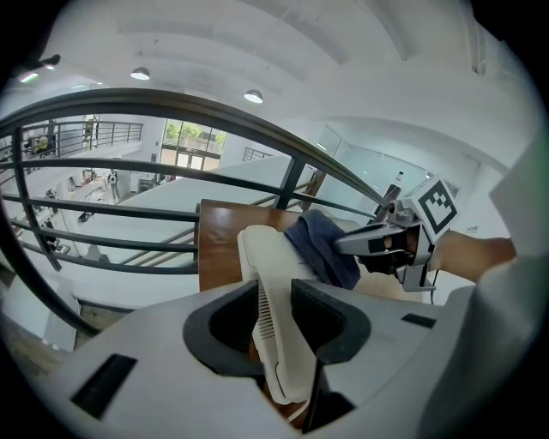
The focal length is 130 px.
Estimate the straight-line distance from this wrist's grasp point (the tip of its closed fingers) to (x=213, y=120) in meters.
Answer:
0.425

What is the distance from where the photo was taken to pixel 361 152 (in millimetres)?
4055

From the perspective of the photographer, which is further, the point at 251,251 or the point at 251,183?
the point at 251,183

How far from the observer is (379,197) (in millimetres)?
1067

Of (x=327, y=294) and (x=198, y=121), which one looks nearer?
(x=327, y=294)

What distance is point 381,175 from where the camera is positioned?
3509 millimetres

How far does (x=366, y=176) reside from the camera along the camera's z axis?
393.6 cm

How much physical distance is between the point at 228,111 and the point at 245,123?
0.061 meters

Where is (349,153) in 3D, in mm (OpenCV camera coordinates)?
(2981, -2692, 4465)

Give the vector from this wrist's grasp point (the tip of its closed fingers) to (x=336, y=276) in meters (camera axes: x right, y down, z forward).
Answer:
(0.074, 0.022, 0.046)

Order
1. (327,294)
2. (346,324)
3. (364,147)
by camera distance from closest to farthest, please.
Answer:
(346,324), (327,294), (364,147)

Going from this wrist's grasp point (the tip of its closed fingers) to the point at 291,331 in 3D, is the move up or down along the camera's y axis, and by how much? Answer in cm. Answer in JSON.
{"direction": "down", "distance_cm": 4.6}

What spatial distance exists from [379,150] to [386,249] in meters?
5.367

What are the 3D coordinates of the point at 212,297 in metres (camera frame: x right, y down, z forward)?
(-0.036, 0.045, 0.064)

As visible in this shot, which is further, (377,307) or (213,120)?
(213,120)

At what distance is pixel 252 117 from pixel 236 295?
44.6 cm

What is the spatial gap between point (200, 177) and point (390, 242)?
512mm

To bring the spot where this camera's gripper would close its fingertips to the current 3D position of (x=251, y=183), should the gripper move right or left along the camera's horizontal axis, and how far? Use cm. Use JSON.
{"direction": "left", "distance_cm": 10.2}

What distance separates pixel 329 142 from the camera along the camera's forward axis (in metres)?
4.207

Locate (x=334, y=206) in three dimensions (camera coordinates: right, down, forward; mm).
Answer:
(420, -97, 863)

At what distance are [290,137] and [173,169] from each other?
40.8 cm

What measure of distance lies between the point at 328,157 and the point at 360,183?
40.5 cm

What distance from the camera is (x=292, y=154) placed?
0.464 m

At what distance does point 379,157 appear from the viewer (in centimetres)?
351.7

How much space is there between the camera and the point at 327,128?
12.622ft

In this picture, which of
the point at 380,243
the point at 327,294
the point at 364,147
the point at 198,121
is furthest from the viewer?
the point at 364,147

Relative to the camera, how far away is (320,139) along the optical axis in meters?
4.041
